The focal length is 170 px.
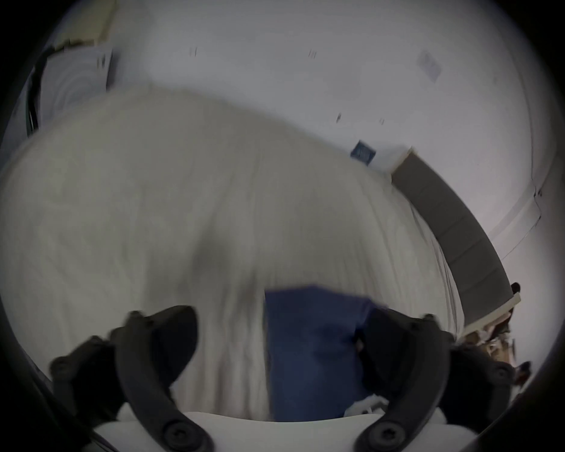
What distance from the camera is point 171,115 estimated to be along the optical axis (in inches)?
15.40

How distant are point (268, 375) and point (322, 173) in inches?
21.28

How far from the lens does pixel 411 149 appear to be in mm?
956

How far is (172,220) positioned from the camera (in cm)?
21.1

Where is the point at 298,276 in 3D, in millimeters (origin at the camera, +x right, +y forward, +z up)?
(24, 253, -76)

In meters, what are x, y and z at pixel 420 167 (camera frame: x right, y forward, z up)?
(0.916, 0.856, 0.395)

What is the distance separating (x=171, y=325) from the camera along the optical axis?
0.202 ft

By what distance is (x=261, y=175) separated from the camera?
371 millimetres

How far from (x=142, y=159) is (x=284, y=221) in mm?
307

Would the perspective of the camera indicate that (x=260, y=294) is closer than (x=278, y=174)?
Yes

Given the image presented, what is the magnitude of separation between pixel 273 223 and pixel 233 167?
0.510ft

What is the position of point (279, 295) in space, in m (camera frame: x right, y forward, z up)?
(-0.004, 0.217, -0.093)

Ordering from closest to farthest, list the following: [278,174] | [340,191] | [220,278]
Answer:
[220,278] < [278,174] < [340,191]

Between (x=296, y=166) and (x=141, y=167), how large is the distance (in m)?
0.39

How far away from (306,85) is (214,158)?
2.722 ft

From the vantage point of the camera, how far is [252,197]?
312 mm

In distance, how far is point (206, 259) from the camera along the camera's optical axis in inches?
8.01

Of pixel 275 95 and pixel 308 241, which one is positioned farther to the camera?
pixel 275 95

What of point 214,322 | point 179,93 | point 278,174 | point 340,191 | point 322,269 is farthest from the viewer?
point 179,93

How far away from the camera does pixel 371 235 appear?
1.424 ft

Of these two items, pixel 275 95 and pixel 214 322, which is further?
pixel 275 95

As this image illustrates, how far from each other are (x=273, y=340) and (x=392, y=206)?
764 millimetres

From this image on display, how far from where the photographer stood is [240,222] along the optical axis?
0.26 m
